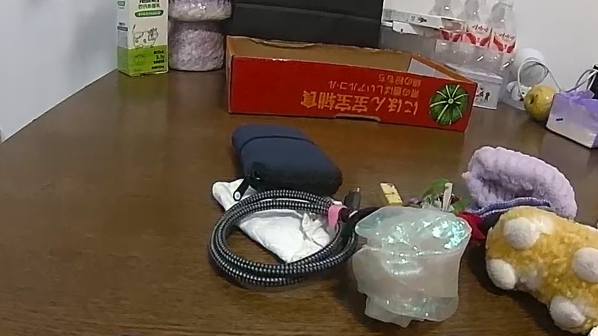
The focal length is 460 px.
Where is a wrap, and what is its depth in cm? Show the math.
Location: (407, 266)
Edge pixels: (411, 205), (411, 322)
Apparent span = 322 − 205 = 117 px
Actual span ≈ 5.8 cm
Depth = focal length × actual span ÷ apparent span = 460 × 5.8 ÷ 117 = 22.8 cm
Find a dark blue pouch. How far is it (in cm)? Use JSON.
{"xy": [285, 165], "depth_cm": 32.2}
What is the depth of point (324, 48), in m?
0.724
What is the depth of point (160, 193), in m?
0.345
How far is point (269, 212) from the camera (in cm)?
30.4
